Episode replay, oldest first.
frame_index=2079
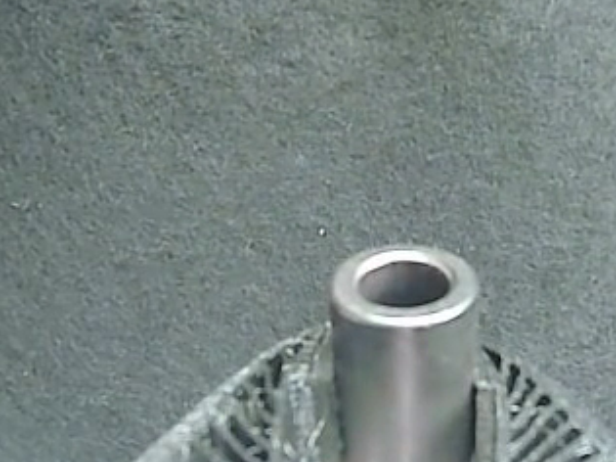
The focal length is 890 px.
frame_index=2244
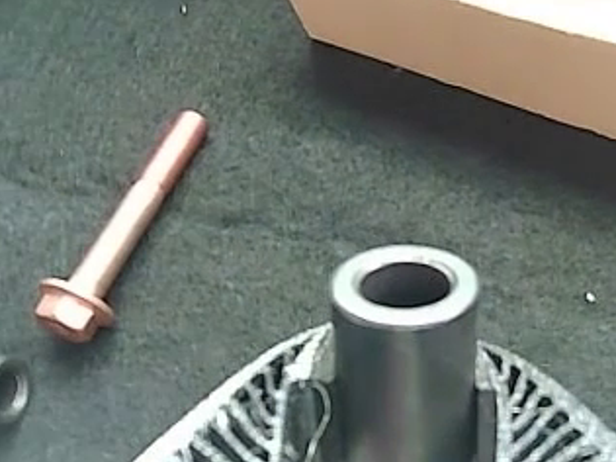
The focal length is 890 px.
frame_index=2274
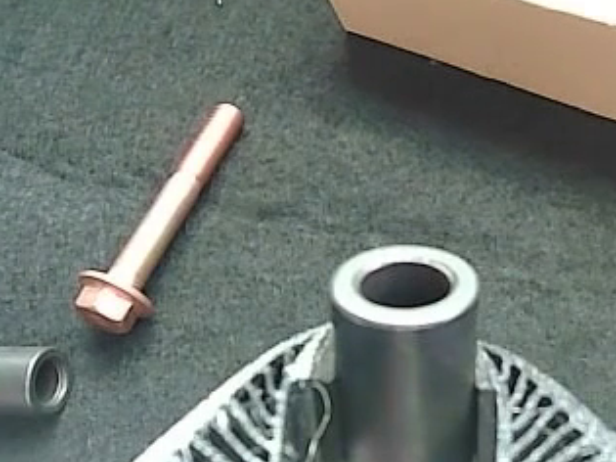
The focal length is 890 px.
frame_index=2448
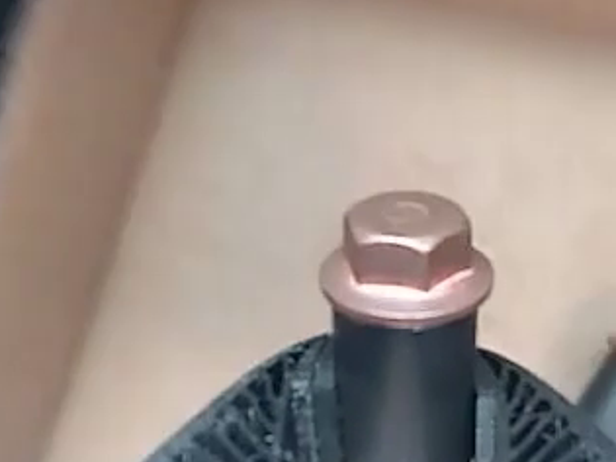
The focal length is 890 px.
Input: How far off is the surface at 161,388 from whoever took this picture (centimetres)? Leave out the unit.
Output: 20.9
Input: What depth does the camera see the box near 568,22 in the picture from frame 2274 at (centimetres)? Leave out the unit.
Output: 22.2
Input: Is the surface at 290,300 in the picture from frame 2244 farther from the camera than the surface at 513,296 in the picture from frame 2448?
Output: Yes
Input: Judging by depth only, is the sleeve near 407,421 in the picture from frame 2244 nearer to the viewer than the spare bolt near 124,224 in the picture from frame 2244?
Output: Yes
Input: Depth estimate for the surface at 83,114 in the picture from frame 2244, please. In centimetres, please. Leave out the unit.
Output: 31.2
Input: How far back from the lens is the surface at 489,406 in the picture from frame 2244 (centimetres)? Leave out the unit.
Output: 11.6
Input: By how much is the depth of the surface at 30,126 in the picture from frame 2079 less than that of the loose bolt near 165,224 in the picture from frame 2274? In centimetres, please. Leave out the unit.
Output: 5.8
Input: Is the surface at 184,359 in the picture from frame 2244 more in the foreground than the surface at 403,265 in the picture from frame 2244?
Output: No
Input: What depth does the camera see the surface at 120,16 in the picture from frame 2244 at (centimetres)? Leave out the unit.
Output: 33.4
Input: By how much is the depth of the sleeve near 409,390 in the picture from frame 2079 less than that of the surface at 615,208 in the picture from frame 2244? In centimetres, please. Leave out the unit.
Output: 12.2
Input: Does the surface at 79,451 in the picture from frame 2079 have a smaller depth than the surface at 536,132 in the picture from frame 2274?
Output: Yes
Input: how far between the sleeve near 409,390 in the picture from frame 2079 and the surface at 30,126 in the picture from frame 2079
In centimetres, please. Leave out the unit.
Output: 12.7
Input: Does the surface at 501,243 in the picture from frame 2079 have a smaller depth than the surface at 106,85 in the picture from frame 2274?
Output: Yes
